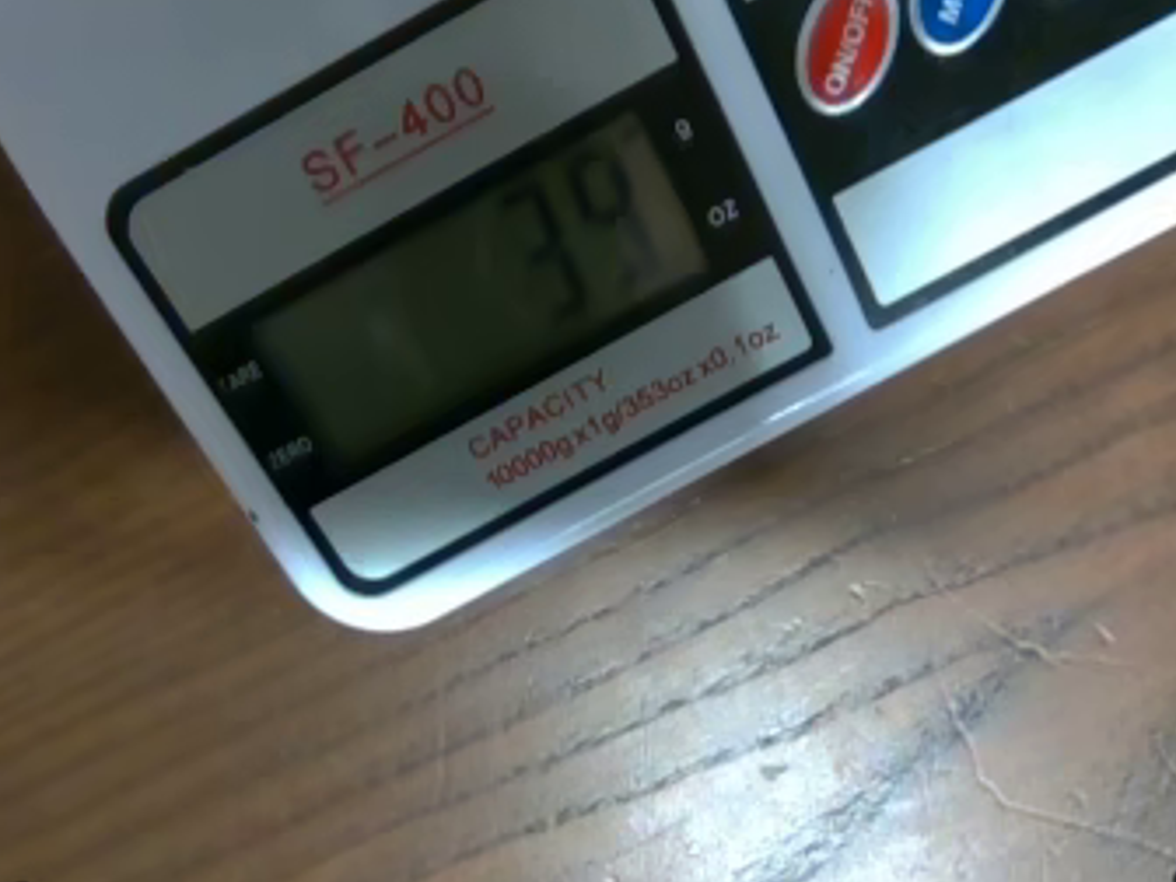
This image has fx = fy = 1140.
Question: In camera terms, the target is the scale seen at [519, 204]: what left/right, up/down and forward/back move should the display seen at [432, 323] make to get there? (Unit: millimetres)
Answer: right 11 millimetres, up 13 millimetres, back 3 millimetres

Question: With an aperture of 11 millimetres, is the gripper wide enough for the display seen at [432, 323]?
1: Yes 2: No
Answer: 2

